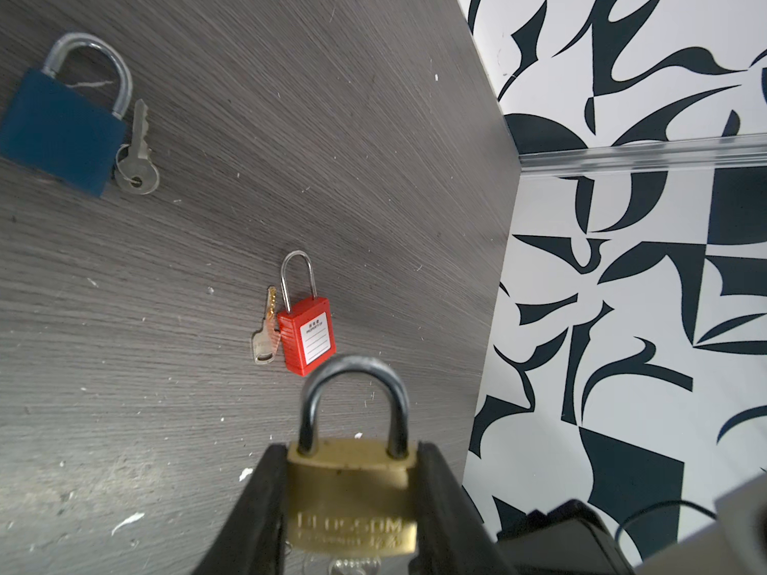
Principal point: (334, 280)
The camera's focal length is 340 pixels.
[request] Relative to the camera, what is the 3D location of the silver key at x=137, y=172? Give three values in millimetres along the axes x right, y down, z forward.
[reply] -108, -47, 174
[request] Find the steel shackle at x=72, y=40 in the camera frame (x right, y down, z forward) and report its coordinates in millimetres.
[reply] -121, -93, 149
